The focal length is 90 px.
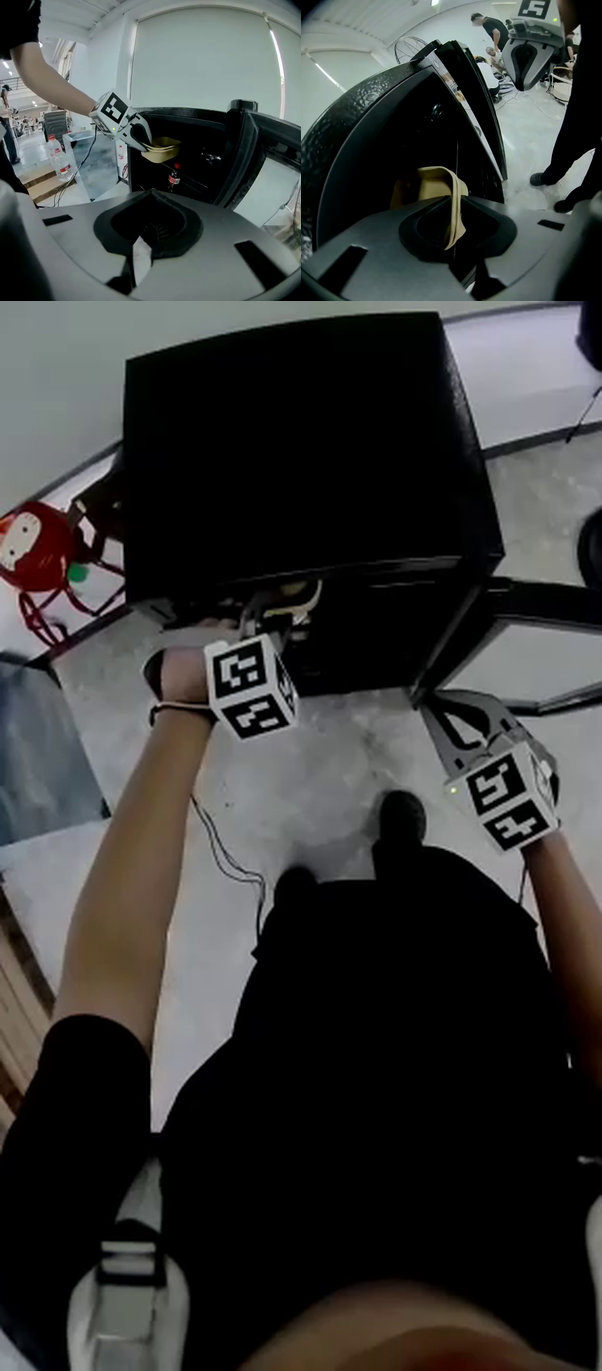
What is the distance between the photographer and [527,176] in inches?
28.58

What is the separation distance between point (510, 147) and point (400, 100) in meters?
1.185

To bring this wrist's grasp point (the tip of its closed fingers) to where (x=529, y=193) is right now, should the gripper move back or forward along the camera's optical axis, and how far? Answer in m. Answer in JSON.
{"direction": "forward", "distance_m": 0.530}

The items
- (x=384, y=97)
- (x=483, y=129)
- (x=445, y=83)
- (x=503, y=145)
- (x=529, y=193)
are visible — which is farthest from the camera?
(x=503, y=145)

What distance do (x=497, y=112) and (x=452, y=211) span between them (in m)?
1.683

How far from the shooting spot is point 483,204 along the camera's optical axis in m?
0.073

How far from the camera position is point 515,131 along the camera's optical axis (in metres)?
1.024

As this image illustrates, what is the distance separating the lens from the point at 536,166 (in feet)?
2.308

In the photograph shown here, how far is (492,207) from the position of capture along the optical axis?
66 millimetres

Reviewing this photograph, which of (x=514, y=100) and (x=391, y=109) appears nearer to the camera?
(x=391, y=109)

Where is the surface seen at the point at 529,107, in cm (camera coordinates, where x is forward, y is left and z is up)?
(103.1, -122.4, 67.6)

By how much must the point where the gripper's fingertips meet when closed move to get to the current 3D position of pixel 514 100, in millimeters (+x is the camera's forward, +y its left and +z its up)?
(1164, -1111, 958)

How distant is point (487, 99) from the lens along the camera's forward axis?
0.202 meters

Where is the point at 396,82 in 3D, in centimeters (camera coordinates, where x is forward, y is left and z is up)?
(6.6, 5.4, 6.6)

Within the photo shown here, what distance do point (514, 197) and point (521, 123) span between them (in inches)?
38.81

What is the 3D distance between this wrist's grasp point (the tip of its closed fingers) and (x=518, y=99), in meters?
1.899

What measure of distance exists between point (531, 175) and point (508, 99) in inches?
56.54

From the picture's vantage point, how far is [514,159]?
0.882 metres

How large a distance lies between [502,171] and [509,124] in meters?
0.854

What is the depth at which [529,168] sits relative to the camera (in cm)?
74.2

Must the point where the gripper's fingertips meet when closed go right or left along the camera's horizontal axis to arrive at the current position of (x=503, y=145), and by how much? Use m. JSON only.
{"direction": "right", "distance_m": 0.658}

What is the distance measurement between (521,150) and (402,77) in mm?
1188

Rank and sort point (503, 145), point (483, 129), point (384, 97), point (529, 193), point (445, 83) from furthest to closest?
1. point (503, 145)
2. point (529, 193)
3. point (483, 129)
4. point (445, 83)
5. point (384, 97)

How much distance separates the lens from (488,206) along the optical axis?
0.227 feet

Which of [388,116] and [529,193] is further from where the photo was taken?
[529,193]

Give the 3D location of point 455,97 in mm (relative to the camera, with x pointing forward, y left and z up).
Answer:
(194, -9, 128)

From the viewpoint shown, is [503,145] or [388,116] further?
[503,145]
